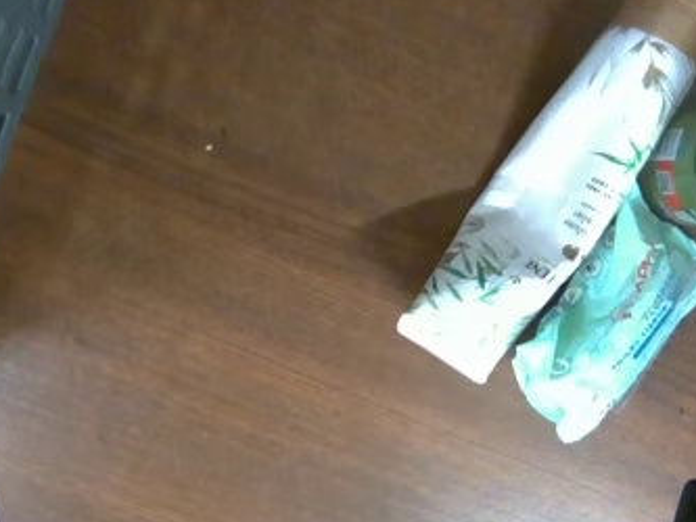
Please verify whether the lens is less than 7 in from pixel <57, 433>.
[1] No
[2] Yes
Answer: [1]
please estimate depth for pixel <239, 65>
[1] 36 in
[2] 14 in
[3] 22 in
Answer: [2]
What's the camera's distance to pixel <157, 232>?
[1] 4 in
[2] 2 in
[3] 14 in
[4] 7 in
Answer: [3]
